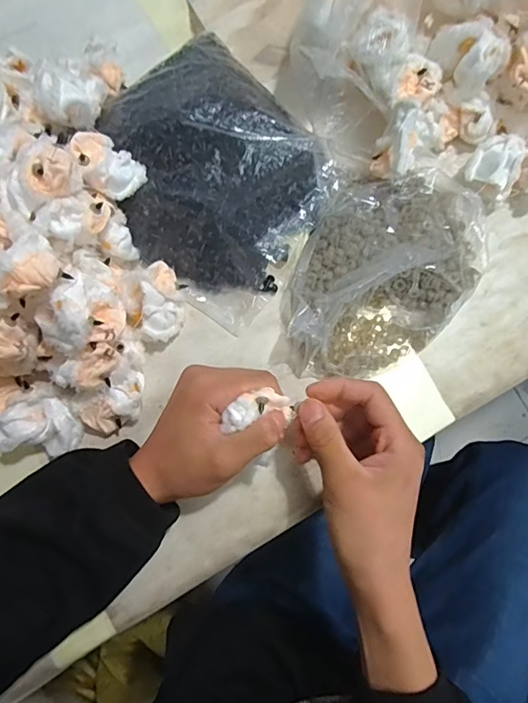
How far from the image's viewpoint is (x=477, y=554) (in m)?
0.494

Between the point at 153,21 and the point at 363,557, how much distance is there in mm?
526

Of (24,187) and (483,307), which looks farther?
(483,307)

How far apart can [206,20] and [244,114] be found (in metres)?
0.158

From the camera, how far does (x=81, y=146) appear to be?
0.359m

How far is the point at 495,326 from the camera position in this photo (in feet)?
1.293

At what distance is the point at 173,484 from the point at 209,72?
349mm

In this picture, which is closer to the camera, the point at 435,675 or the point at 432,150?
the point at 435,675

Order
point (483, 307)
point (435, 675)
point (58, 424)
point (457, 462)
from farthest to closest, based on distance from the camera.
point (457, 462) → point (483, 307) → point (58, 424) → point (435, 675)

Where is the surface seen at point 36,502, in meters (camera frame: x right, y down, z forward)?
(-0.160, 0.106, 0.330)

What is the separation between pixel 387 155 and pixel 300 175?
71 mm

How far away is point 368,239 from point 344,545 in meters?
0.242

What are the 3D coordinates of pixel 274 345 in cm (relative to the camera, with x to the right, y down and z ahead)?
(0.9, -0.5, 39.3)

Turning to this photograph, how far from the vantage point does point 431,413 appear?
0.379 metres

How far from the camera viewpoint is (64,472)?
33.8 centimetres

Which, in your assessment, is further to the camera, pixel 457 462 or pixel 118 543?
pixel 457 462

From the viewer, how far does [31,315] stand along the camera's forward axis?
346 millimetres

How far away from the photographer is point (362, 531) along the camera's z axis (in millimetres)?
290

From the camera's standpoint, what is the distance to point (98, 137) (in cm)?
37.6

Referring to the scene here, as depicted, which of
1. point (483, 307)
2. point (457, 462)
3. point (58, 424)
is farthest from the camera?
point (457, 462)

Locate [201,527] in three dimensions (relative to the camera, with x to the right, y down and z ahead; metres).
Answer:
(-0.048, 0.135, 0.359)

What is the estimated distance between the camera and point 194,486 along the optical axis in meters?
0.307

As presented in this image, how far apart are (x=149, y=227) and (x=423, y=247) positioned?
0.760ft
